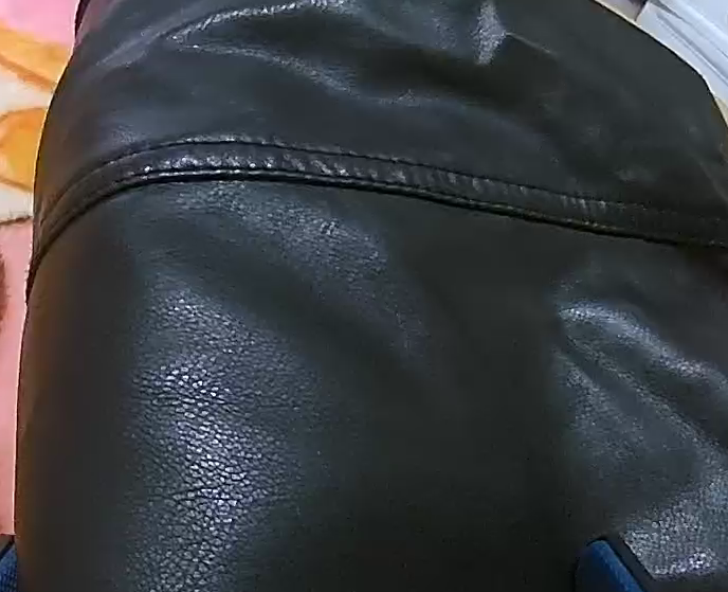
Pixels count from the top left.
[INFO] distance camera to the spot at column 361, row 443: 0.099 meters.
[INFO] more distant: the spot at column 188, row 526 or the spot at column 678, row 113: The spot at column 678, row 113.
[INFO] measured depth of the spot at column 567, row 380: 0.124 meters.
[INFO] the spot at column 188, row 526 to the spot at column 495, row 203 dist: 0.091 meters.
